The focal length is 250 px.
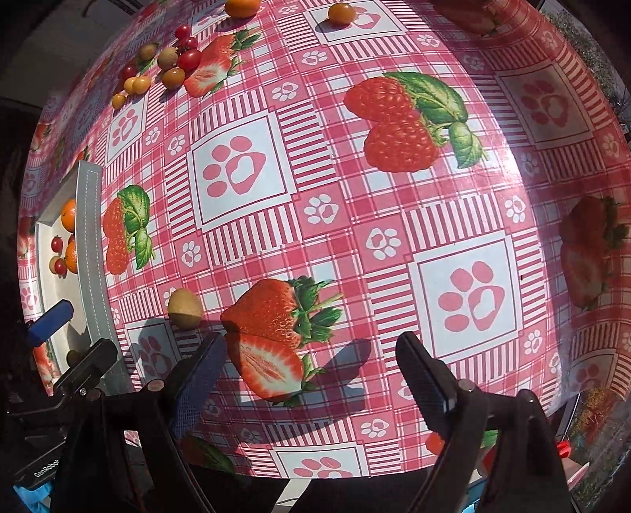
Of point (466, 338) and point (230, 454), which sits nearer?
point (466, 338)

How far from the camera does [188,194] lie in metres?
0.163

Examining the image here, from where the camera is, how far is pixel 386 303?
0.138 metres

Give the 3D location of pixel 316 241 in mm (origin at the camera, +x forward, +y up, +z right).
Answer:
(146, 9, 1)

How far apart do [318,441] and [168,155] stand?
25.8cm

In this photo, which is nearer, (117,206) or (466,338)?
(466,338)

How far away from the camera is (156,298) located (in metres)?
0.169

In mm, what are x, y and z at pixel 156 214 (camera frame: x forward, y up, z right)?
(169, 36, -130)

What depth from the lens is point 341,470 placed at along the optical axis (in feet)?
0.458

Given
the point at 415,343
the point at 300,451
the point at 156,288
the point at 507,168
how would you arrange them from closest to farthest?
the point at 415,343, the point at 507,168, the point at 300,451, the point at 156,288

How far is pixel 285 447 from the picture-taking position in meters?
0.149

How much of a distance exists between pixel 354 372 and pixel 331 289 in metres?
0.056

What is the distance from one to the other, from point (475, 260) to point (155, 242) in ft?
0.766

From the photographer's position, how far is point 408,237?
5.35 inches

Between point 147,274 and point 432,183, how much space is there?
22.4 cm

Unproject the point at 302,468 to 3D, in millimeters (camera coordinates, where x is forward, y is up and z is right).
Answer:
(146, -174, -10)

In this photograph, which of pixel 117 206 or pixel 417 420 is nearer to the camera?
pixel 417 420

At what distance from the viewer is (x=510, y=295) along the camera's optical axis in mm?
123

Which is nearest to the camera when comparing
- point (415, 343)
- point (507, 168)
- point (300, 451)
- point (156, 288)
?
point (415, 343)

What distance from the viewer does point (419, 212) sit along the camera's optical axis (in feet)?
0.442

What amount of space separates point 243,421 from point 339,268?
0.142 meters

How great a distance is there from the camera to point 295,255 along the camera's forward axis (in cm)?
14.8

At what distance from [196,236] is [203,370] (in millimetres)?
106
